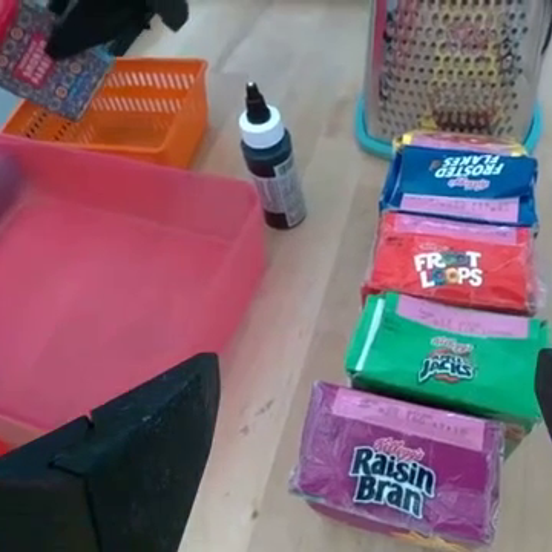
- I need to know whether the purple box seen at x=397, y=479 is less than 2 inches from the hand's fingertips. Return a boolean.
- False
